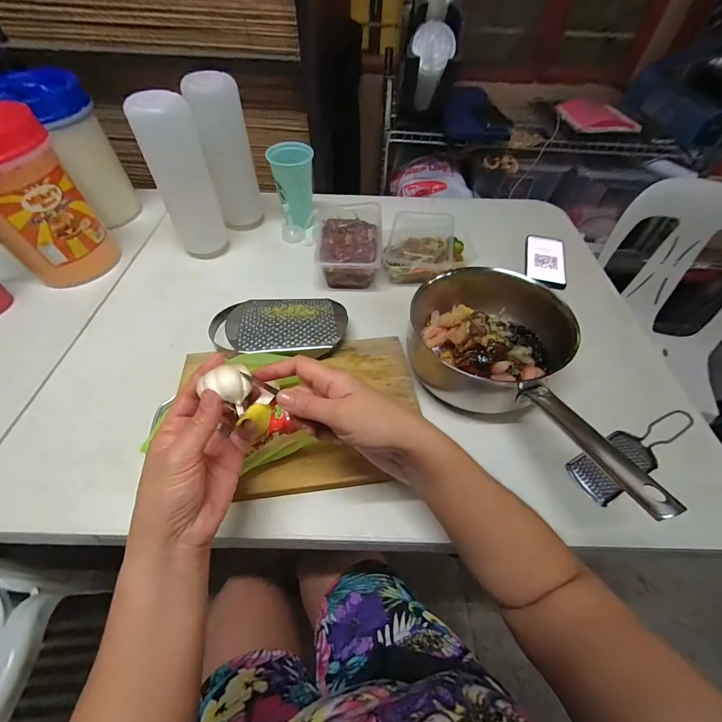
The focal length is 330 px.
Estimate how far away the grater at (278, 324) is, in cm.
51.0
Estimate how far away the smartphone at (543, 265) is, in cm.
65.8
